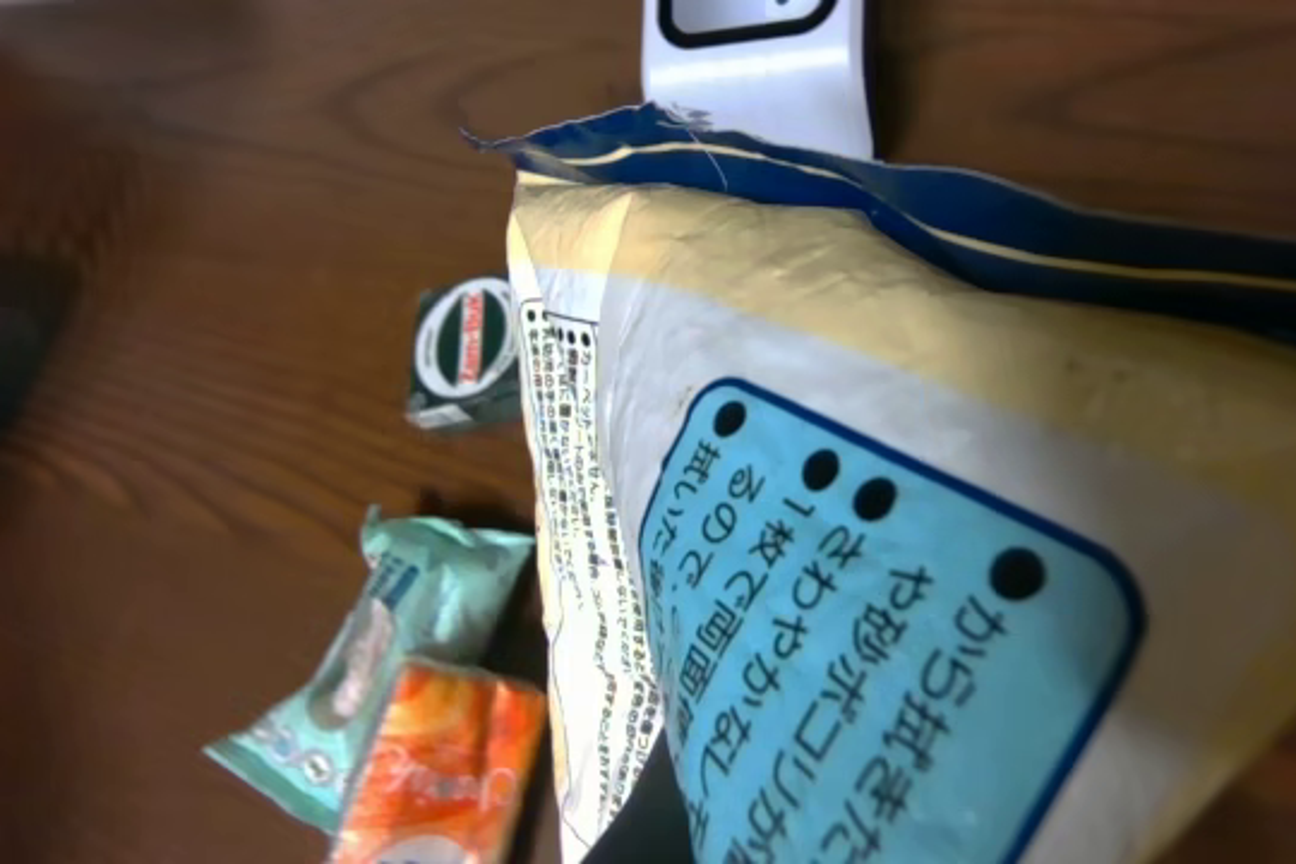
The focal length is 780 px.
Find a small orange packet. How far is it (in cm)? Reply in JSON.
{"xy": [438, 793], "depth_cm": 25.0}
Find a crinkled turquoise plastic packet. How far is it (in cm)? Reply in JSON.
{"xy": [447, 565], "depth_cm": 28.6}
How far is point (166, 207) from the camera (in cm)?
46.5
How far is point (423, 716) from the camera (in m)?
0.253
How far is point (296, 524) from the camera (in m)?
0.350
